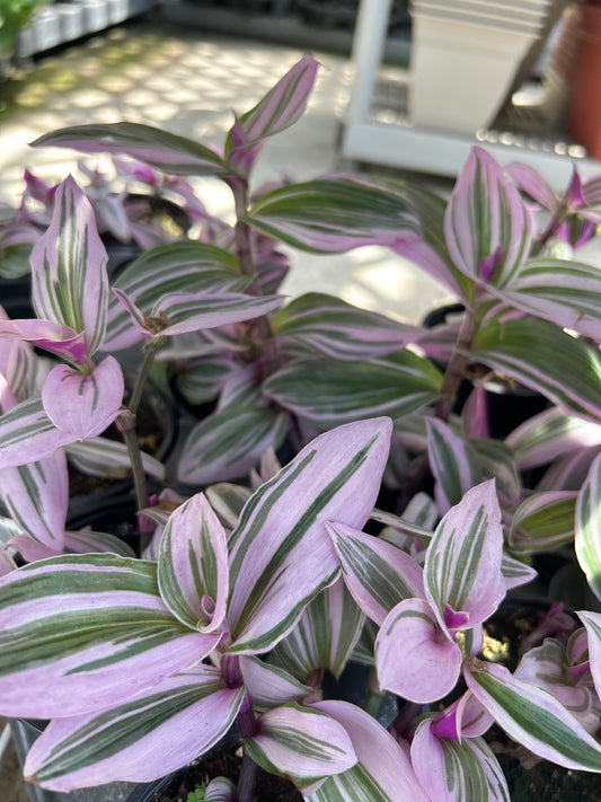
[INFO] larger camera distance the plant stem at (456, 367) or the pink striped leaf at (299, 530): The plant stem.
[INFO] Euclidean the pink striped leaf at (299, 530)–the plant stem at (456, 367): 5 inches.
[INFO] the spot at (213, 535) distance to camera: 12 inches.
[INFO] the spot at (42, 493) z distance from camera: 14 inches.
[INFO] sensor-to-spot at (500, 393) distance: 22 inches.
[INFO] the spot at (68, 634) depth value: 11 inches.
